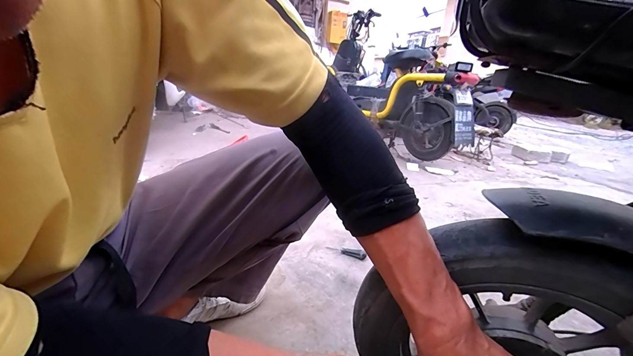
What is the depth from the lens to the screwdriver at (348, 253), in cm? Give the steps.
Opposite edges: (325, 246), (364, 259)
Actual size across the line of sight ≈ 12.4 cm
Apparent size = sqrt((364 - 325)^2 + (259 - 246)^2) = 41 px
Focal length ≈ 290 px
Distance from the camera = focal length * actual size / apparent size = 290 * 12.4 / 41 = 87.7 cm
